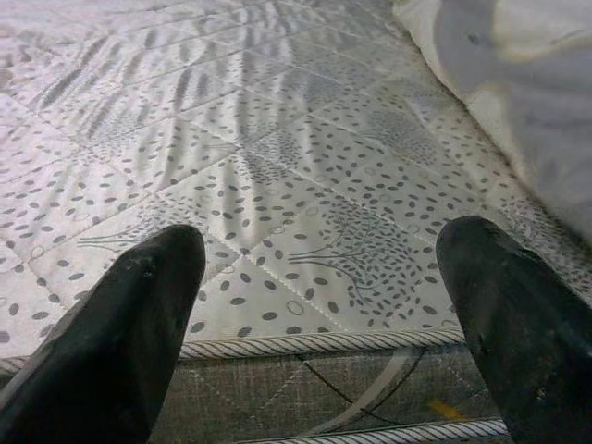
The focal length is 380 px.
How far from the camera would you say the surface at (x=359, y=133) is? 39.1cm
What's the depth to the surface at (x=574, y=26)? 32.5cm
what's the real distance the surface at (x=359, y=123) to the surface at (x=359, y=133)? 2.3cm
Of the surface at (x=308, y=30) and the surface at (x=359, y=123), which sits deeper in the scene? the surface at (x=308, y=30)
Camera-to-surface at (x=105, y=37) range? 57.8cm
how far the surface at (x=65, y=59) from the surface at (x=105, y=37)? 9.7cm
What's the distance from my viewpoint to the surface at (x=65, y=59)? 50.9cm
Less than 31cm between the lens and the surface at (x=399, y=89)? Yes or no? no
